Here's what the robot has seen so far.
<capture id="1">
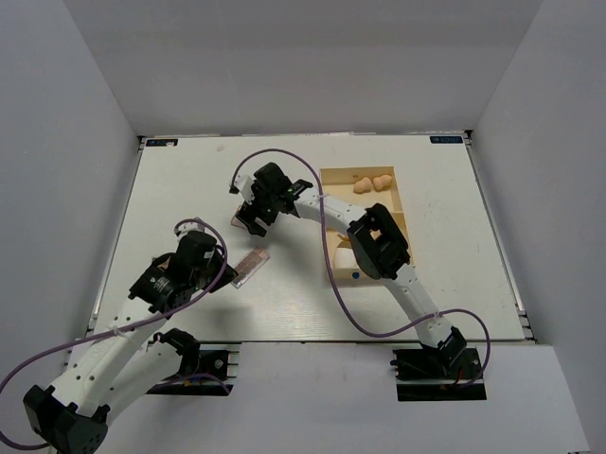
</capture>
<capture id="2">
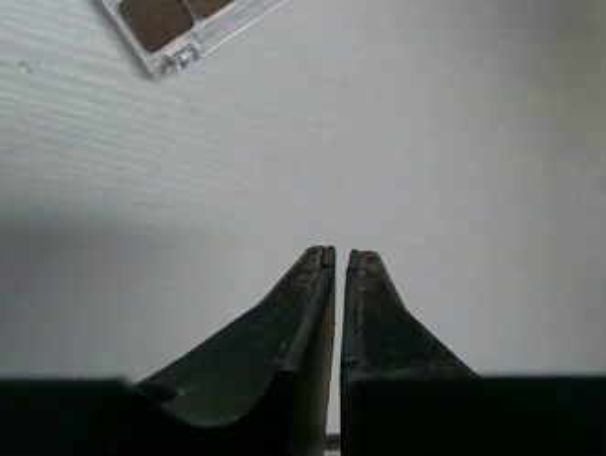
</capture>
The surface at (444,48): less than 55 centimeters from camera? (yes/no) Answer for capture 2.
yes
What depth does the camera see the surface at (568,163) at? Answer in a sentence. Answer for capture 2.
The surface at (568,163) appears at a camera distance of 33.4 centimeters.
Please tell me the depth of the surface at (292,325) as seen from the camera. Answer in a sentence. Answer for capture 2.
The depth of the surface at (292,325) is 10.1 centimeters.
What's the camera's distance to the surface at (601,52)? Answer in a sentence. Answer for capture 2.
The surface at (601,52) sits 31.8 centimeters from the camera.
